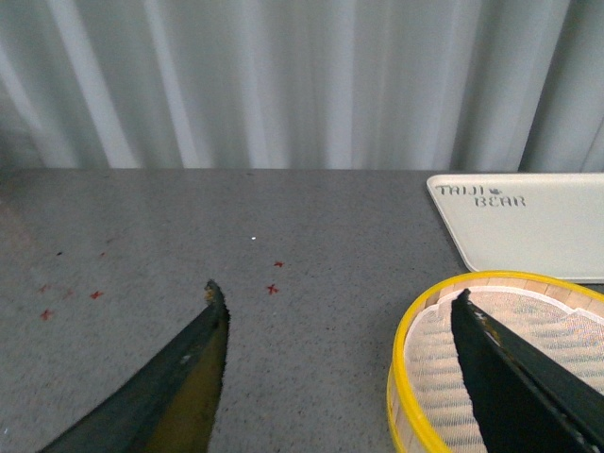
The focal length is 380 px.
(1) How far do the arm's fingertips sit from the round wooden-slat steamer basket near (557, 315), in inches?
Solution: 13.6 in
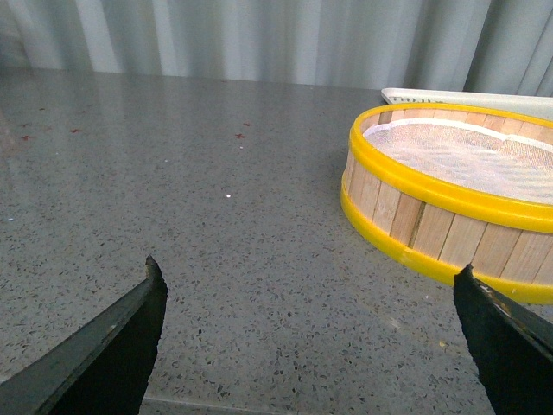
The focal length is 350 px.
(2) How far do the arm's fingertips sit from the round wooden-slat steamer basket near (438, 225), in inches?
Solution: 5.9 in
